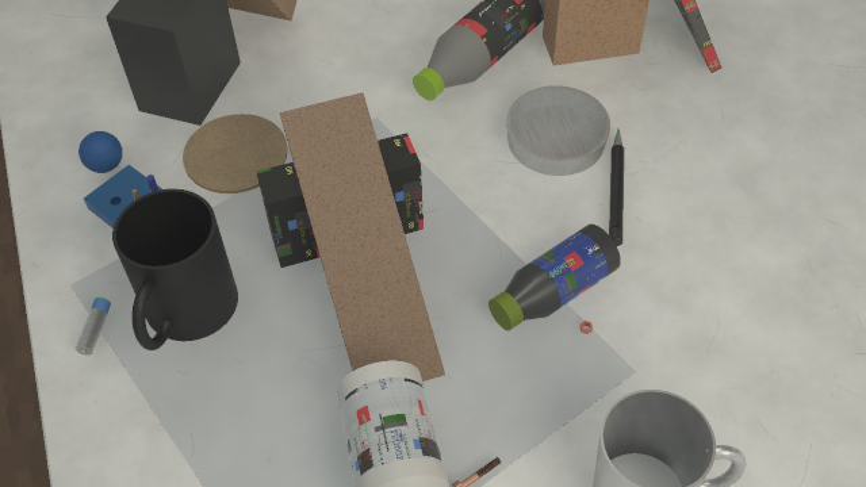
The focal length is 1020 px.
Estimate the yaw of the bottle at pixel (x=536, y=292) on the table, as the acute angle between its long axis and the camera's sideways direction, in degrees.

37 deg

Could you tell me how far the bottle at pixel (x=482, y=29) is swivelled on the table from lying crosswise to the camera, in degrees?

51 deg

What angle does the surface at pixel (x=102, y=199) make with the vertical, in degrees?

90 deg

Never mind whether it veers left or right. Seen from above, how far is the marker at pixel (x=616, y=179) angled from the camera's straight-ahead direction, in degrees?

9 deg

